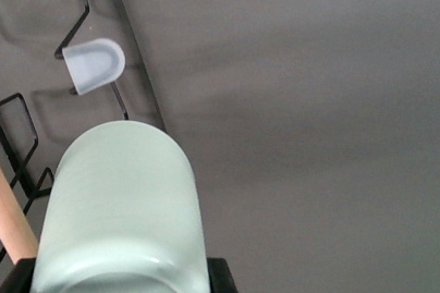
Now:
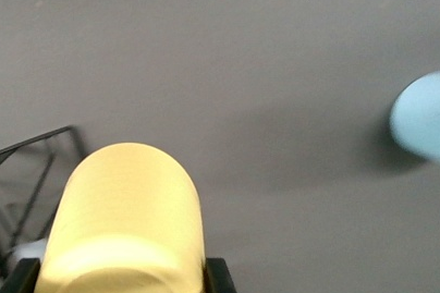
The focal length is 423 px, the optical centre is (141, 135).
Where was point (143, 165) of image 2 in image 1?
moved
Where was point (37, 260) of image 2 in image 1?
on the gripper
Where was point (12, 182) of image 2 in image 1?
out of view
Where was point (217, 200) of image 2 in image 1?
out of view
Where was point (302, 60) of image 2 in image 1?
out of view
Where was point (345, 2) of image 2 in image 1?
out of view
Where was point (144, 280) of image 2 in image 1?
moved
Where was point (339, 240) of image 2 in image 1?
[408, 37]
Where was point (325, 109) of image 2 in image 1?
out of view
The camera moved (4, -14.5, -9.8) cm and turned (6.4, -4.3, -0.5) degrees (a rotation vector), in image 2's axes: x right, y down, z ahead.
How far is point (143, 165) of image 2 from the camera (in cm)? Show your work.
In image 1: it moved, so can't triangulate
Estimated depth ≈ 19.0 cm
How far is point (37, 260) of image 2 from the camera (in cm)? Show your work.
In image 1: it moves with the camera, so can't triangulate
Estimated depth ≈ 15.5 cm
